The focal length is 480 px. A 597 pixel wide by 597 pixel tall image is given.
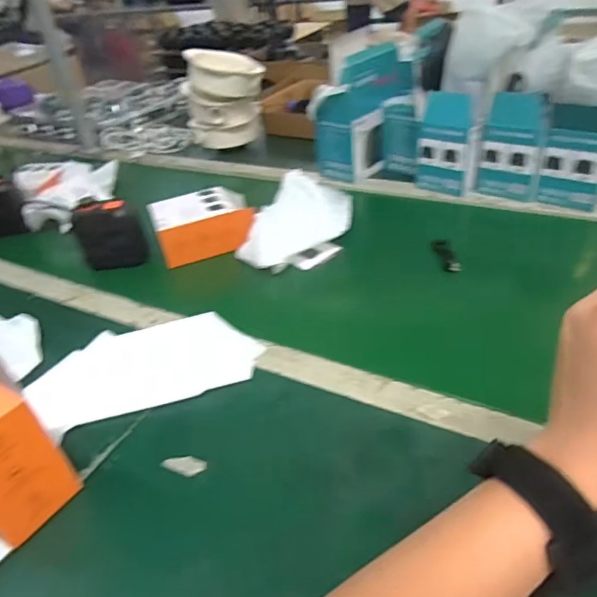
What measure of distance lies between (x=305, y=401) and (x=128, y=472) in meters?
0.169

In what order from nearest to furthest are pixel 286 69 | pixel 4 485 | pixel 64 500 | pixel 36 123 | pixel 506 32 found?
pixel 4 485
pixel 64 500
pixel 506 32
pixel 36 123
pixel 286 69

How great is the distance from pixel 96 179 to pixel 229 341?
0.534m

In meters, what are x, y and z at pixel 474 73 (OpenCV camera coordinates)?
(0.254, -0.324, 0.691)

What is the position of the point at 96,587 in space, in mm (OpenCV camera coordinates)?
(-144, 207, 343)

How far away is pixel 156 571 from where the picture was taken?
0.353m

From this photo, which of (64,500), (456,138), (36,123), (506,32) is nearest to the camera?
(64,500)

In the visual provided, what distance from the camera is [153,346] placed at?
53.7 centimetres

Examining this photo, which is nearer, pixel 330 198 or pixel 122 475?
pixel 122 475

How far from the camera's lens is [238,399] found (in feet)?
1.536

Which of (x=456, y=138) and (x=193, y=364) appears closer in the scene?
(x=193, y=364)

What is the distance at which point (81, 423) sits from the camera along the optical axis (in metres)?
0.449

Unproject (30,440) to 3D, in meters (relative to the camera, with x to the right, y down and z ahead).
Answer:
(-0.200, 0.106, 0.357)

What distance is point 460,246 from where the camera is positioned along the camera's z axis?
2.595ft

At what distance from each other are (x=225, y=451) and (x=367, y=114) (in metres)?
0.634

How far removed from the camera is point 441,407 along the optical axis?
1.447 ft

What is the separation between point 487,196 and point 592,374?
613mm

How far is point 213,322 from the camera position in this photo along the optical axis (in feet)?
1.835

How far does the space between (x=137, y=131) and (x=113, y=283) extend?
596mm

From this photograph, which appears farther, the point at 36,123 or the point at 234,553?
the point at 36,123

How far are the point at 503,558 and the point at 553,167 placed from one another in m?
0.642

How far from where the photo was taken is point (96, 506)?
38.3cm

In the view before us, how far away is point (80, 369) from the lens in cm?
51.9
